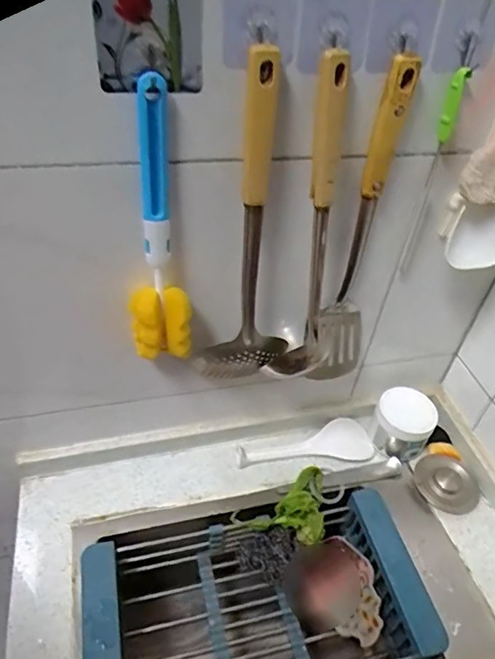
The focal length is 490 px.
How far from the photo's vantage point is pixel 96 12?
324 millimetres

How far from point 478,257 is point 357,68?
238 millimetres

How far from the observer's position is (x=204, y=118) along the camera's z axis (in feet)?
1.308

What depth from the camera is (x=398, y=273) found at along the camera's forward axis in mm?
568

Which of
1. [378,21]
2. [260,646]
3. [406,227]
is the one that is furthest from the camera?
[260,646]

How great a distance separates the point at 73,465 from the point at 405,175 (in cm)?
52.0

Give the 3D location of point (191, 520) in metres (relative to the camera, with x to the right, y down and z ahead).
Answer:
(-0.070, 0.238, 0.616)

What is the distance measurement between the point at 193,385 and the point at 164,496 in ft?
0.496

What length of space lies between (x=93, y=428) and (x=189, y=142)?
377 mm

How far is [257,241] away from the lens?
0.457m

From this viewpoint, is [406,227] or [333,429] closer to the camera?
[406,227]

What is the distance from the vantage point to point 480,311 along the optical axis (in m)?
0.662

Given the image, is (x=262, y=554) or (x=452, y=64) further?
(x=262, y=554)

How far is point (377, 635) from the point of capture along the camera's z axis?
584 millimetres

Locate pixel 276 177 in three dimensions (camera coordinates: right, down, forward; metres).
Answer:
(0.025, -0.133, 0.433)

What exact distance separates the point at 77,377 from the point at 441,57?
18.39 inches

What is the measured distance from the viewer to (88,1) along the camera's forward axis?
309 mm

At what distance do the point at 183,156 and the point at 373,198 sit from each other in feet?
0.612

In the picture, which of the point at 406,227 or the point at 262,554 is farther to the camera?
the point at 262,554

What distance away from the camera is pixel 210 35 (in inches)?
14.06

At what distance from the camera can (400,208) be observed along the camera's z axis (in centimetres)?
50.1

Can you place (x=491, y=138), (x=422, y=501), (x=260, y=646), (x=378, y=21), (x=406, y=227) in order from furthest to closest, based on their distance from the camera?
1. (x=422, y=501)
2. (x=260, y=646)
3. (x=406, y=227)
4. (x=491, y=138)
5. (x=378, y=21)

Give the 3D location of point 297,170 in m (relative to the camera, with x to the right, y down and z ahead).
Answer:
(0.045, -0.145, 0.451)
